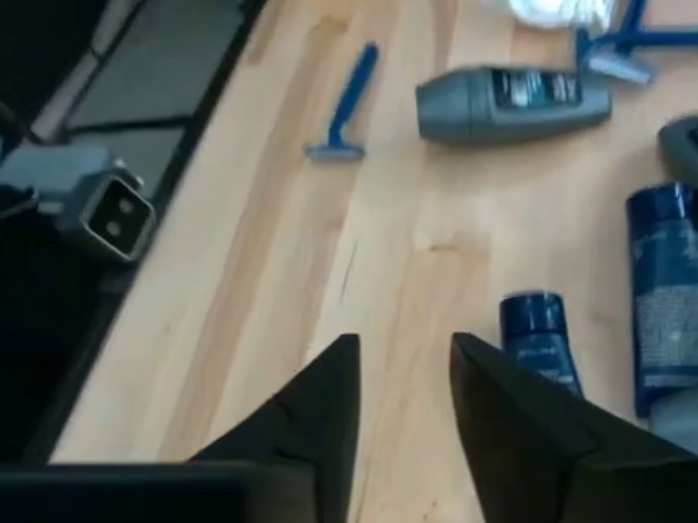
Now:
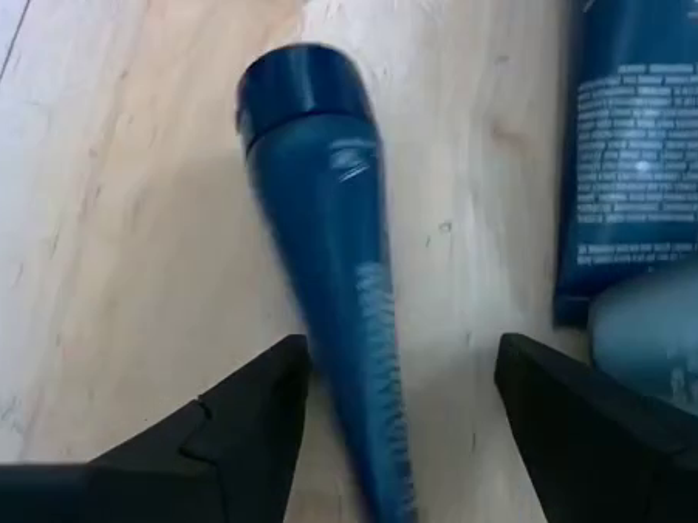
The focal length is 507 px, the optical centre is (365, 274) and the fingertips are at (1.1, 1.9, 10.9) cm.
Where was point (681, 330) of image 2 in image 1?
[696, 416]
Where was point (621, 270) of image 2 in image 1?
[669, 388]
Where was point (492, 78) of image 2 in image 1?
[592, 294]
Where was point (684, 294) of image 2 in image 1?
[697, 399]
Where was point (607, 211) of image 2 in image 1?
[658, 360]
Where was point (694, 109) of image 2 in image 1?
out of view
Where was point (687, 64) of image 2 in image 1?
[692, 284]
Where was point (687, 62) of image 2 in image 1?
[692, 283]
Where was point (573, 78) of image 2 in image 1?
[634, 292]
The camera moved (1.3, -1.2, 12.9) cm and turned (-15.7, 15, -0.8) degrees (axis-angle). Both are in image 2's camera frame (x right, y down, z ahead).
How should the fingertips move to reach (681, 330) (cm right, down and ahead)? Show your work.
In image 1: (696, 416)
Lens distortion: small
Corrected for the turn = (696, 416) rotated by (15.7, -15, 0.8) degrees = (522, 268)
Parallax in x = 522 − 681 = -159 px
Pixels from centre = 522 − 365 = 157 px
Depth = (focal length × move right − pixels from centre × move ahead) ÷ parallax = (507 × 1.3 − 157 × 12.9) ÷ (-159) = (659.1 − 2025.3) ÷ (-159) = -1366.2 ÷ (-159) = 8.6 cm
Right of the camera = (x − centre x) × depth ÷ focal length = (681 − 365) × 8.6 ÷ 507 = 5.4 cm
Down from the camera = (y − centre y) × depth ÷ focal length = (330 − 274) × 8.6 ÷ 507 = 0.9 cm
From the fingertips = (right, down, depth) − fingertips = (5.4, 0.9, 8.6) − (1.1, 1.9, 10.9) = (4.3, -1.0, -2.3) cm
If I closed now, would that point be between the fingertips? maybe
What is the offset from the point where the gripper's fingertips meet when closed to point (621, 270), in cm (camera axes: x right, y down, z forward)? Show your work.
In image 1: (669, 388)
Lens distortion: small
Corrected for the turn = (669, 388) rotated by (15.7, -15, 0.8) degrees = (504, 245)
Parallax in x = 504 − 621 = -117 px
Pixels from centre = 504 − 365 = 139 px
Depth = (focal length × move right − pixels from centre × move ahead) ÷ parallax = (507 × 1.3 − 139 × 12.9) ÷ (-117) = (659.1 − 1793.1) ÷ (-117) = -1134 ÷ (-117) = 9.7 cm
Right of the camera = (x − centre x) × depth ÷ focal length = (621 − 365) × 9.7 ÷ 507 = 4.9 cm
Down from the camera = (y − centre y) × depth ÷ focal length = (270 − 274) × 9.7 ÷ 507 = -0.1 cm
From the fingertips = (right, down, depth) − fingertips = (4.9, -0.1, 9.7) − (1.1, 1.9, 10.9) = (3.8, -2.0, -1.2) cm
If I closed now, would that point be between the fingertips? no
